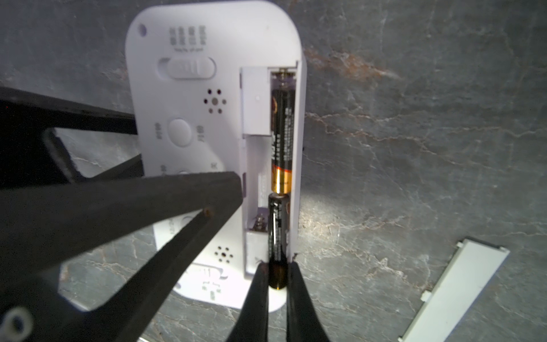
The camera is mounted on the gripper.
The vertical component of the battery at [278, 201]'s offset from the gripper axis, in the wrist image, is 4 cm up.
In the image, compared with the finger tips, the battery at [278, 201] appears higher.
